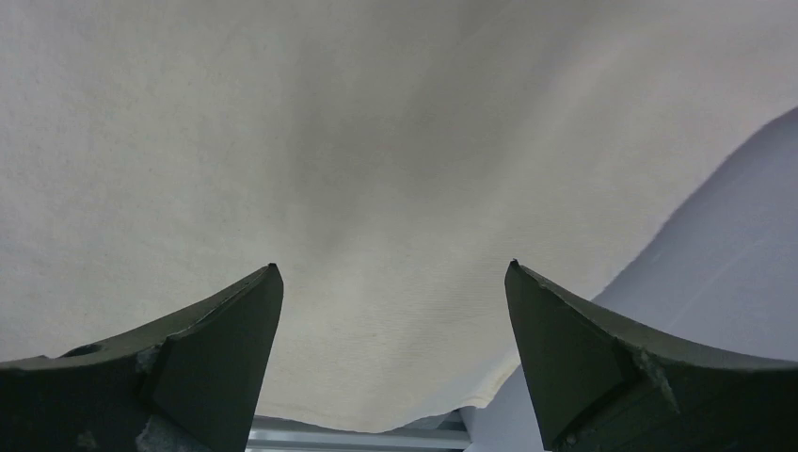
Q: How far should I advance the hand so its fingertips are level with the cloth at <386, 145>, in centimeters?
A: 5.1 cm
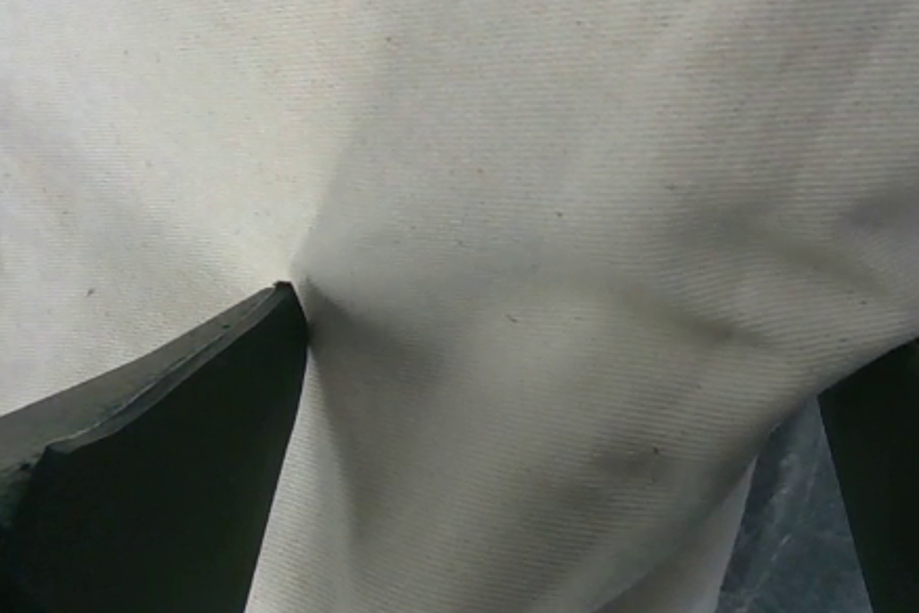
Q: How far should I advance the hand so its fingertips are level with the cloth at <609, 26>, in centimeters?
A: 1.5 cm
